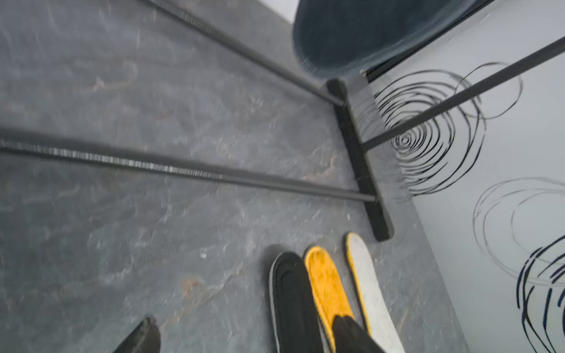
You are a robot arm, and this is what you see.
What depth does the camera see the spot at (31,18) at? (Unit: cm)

18.1 centimetres

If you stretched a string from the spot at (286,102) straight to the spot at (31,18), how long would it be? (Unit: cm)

31.8 centimetres

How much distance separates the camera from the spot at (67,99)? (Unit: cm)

18.1 centimetres

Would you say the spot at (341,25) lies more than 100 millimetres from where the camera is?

yes

